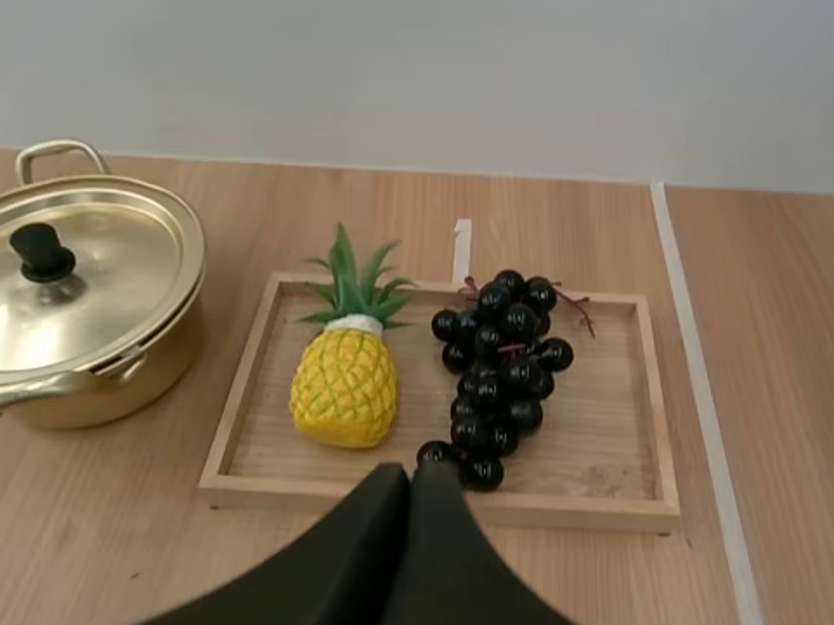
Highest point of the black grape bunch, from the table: 7.1 centimetres
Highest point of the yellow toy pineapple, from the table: 6.8 centimetres
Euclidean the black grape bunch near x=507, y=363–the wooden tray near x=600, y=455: 8.6 centimetres
